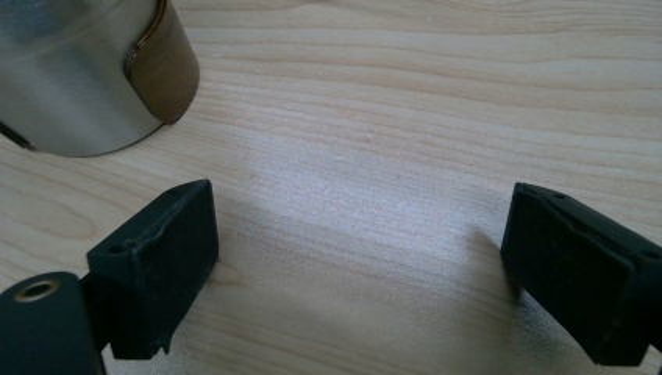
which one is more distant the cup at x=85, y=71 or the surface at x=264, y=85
the surface at x=264, y=85

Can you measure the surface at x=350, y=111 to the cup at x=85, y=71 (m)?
0.081 m

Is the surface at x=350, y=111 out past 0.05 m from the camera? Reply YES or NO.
YES

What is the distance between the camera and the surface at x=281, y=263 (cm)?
9.9 cm

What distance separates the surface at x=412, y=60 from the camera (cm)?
13.5 cm

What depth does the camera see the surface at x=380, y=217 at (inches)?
4.2 in

